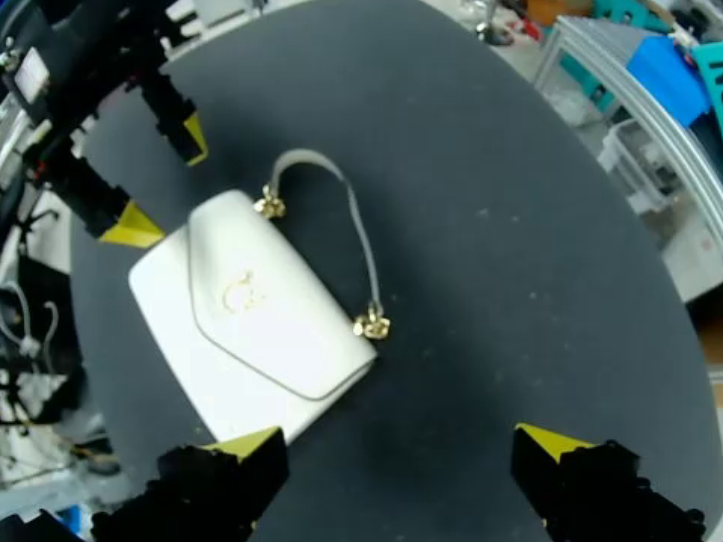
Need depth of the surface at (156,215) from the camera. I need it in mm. 329 mm
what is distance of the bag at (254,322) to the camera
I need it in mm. 222 mm
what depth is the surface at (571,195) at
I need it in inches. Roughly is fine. 12 in
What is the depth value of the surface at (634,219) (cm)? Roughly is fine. 28 cm
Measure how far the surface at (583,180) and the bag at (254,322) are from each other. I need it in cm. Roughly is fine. 37 cm
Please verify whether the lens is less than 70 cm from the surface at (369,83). yes
